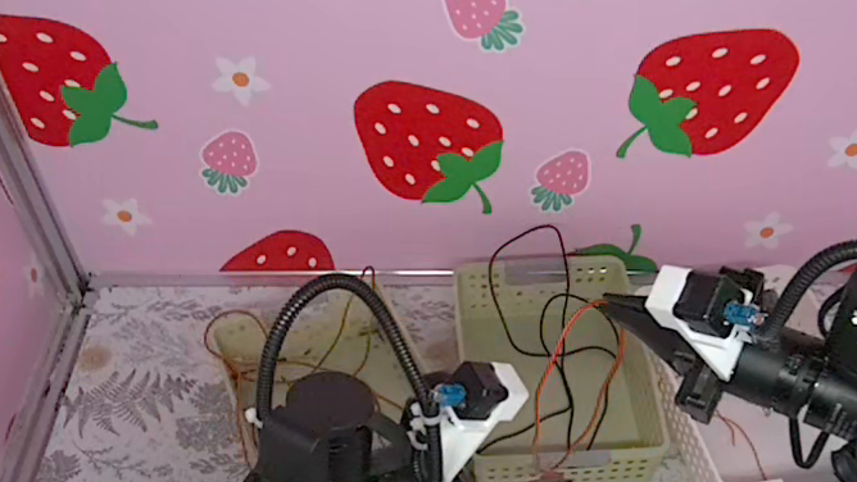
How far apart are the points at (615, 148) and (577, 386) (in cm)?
29.0
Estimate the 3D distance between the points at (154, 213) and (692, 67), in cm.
67.6
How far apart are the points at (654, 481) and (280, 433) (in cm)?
56.7
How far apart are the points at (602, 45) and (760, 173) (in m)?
0.281
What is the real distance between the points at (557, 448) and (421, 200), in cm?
35.9
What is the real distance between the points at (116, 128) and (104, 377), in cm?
29.6
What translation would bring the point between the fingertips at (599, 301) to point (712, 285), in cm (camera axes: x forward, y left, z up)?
-13.2, -4.7, 0.0
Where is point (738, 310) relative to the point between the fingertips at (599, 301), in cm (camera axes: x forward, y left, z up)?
-12.7, -6.3, -1.4
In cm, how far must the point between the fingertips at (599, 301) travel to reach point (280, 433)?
24.7
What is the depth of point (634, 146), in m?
1.122
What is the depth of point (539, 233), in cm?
118.5
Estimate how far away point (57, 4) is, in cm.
98.7
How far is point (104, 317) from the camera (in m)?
1.198
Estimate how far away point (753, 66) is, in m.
1.048
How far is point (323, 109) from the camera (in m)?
1.084
